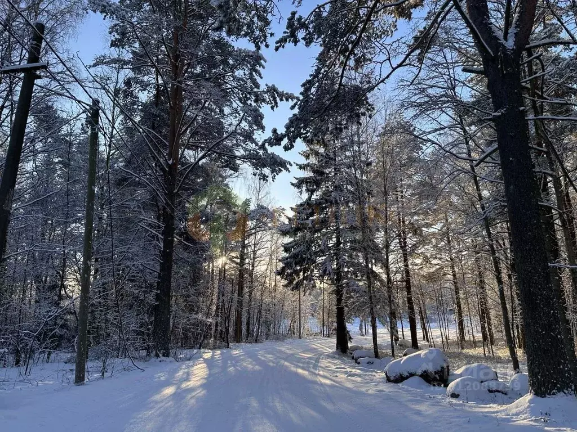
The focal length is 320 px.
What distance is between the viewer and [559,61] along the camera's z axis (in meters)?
7.74

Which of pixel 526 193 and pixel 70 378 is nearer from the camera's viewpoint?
pixel 526 193

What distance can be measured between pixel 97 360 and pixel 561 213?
13.1 metres

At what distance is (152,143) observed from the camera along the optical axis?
1374cm

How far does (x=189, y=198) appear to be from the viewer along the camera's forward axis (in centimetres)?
1527

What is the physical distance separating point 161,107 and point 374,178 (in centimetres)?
977

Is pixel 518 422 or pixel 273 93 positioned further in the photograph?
pixel 273 93

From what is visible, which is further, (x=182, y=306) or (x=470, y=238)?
(x=182, y=306)

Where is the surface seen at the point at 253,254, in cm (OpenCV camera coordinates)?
(-275, 306, 2544)

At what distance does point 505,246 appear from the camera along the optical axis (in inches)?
481

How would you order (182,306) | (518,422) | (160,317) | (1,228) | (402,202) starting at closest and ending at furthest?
(518,422) < (1,228) < (160,317) < (402,202) < (182,306)

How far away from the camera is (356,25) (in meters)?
5.71

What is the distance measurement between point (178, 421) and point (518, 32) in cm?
797

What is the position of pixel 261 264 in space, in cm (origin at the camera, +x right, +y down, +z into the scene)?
(-235, 427, 2814)

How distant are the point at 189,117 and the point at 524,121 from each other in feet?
39.8

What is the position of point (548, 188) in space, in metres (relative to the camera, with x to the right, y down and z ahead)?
(7.80, -0.82, 9.62)

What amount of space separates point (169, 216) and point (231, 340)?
2270 centimetres

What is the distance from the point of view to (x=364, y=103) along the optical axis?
7.09 m

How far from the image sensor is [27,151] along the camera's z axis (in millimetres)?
10844

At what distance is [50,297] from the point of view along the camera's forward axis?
12062 mm

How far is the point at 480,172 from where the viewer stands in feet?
36.7

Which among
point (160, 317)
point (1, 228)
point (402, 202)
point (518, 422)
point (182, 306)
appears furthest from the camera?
point (182, 306)

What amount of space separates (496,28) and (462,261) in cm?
1060
